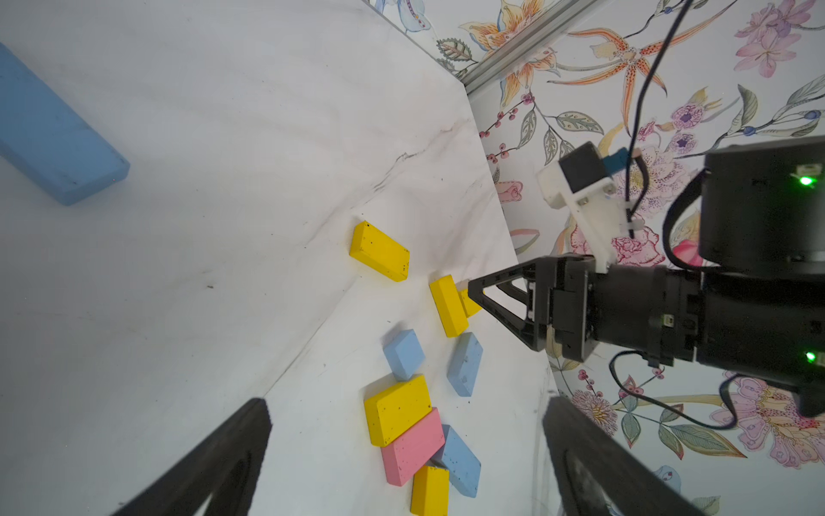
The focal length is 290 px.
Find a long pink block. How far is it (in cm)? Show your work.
Location: (410, 450)
Endpoints: (385, 472), (441, 428)
Span in pixels = √((441 − 385)² + (472 − 428)²) = 71 px
Actual span ≈ 6.0 cm
Distance = focal length × actual span / span in pixels = 290 × 6.0 / 71 = 24.5 cm
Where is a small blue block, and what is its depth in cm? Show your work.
Location: (405, 353)
Endpoints: (389, 363), (421, 348)
Span in pixels = √((421 − 389)² + (363 − 348)²) = 35 px
Actual span ≈ 3.3 cm
Distance = focal length × actual span / span in pixels = 290 × 3.3 / 35 = 27.3 cm
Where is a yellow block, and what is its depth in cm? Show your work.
Location: (374, 250)
Endpoints: (372, 268), (389, 237)
Span in pixels = √((389 − 372)² + (268 − 237)²) = 35 px
Actual span ≈ 3.2 cm
Distance = focal length × actual span / span in pixels = 290 × 3.2 / 35 = 26.5 cm
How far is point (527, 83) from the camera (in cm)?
62.1
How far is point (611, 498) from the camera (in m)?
0.067
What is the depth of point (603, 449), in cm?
7.0
